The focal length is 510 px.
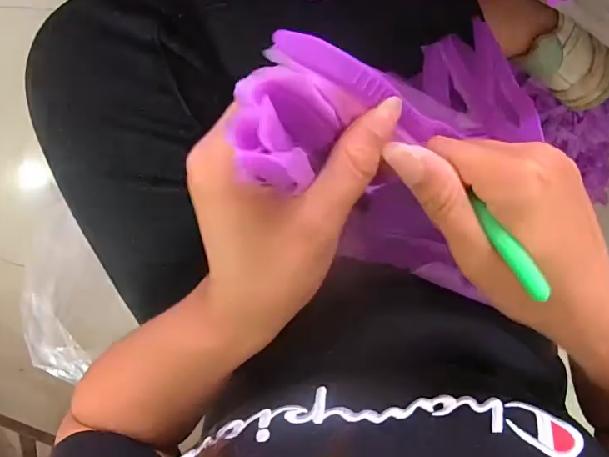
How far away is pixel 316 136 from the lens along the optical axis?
195mm

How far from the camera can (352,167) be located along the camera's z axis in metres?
0.20

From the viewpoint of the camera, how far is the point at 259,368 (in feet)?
1.29

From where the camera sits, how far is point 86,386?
333mm

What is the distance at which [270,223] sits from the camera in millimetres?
204

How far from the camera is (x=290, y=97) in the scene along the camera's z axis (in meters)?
0.17

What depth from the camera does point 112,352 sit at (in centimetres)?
32.4

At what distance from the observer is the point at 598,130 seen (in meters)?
0.76
